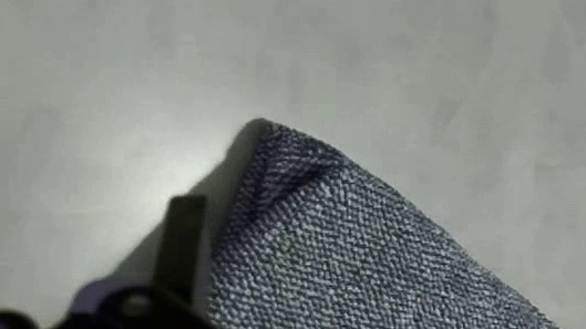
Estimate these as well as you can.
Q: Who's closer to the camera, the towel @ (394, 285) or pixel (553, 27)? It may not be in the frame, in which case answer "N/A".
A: Going with the towel @ (394, 285).
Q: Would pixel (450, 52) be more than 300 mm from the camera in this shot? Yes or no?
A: Yes
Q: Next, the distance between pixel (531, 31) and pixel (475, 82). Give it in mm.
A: Just about 46 mm.
